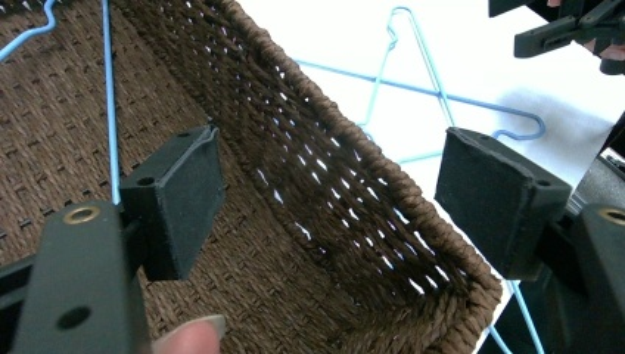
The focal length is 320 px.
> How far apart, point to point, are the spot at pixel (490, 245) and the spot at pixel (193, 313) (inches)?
About 6.6 inches, straight-line.
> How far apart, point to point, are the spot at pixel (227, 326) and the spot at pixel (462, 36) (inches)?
About 17.1 inches, straight-line.
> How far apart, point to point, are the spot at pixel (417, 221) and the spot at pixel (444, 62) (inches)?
About 12.6 inches, straight-line.
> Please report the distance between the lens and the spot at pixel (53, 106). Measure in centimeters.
It's 22.9 centimeters away.
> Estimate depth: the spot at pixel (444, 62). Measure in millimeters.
About 381 millimeters from the camera.
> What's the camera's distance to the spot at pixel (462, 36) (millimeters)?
Maybe 417 millimeters.
